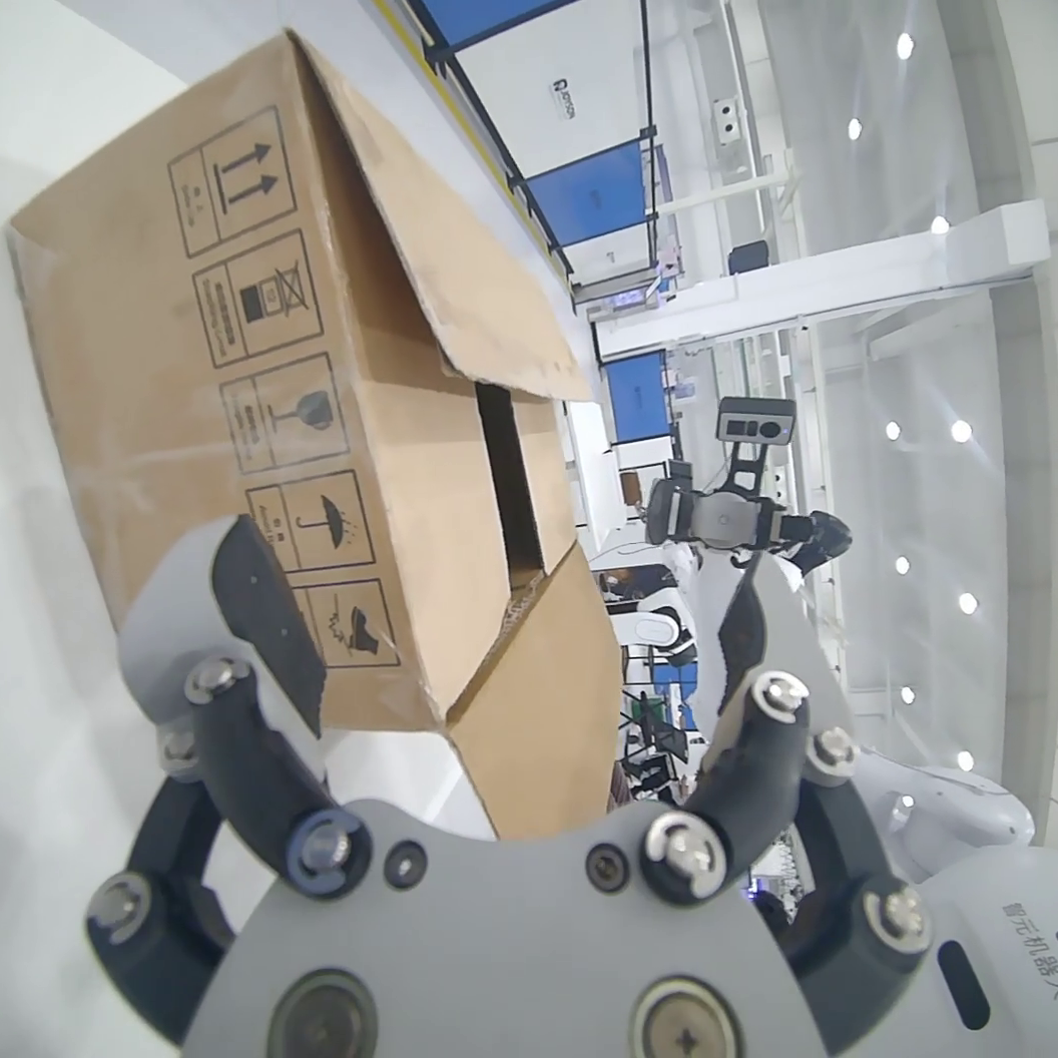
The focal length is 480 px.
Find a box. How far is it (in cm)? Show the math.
Pixel: (272, 318)
Endpoints: (209, 80), (426, 730)
Apparent span = sqrt((426 - 209)^2 + (730 - 80)^2) = 685 px
True span: about 23.1 cm
Distance from the camera = focal length * true span / apparent span = 480 * 23.1 / 685 = 16.2 cm
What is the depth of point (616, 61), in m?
2.558
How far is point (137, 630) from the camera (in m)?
0.077
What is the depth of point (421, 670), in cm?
16.8
